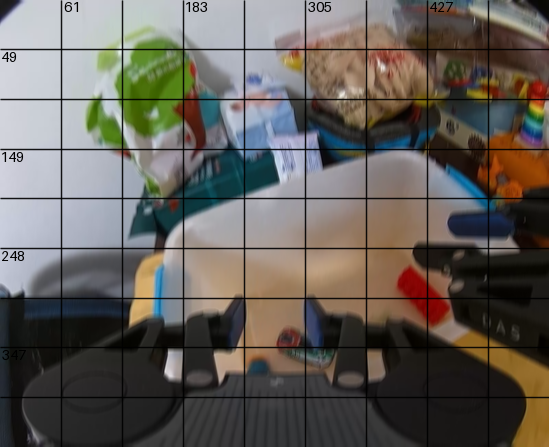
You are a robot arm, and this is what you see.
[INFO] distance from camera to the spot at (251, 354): 0.278m
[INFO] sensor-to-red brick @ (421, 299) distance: 0.254m
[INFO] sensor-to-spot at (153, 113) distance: 0.318m
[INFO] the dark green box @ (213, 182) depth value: 0.383m
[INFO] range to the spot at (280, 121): 0.364m
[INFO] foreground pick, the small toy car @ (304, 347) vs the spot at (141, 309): The small toy car @ (304, 347)
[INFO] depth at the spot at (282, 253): 0.288m
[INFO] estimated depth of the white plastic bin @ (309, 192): 0.242m
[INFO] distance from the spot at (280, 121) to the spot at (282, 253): 0.214m
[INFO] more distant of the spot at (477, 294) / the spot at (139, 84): The spot at (139, 84)
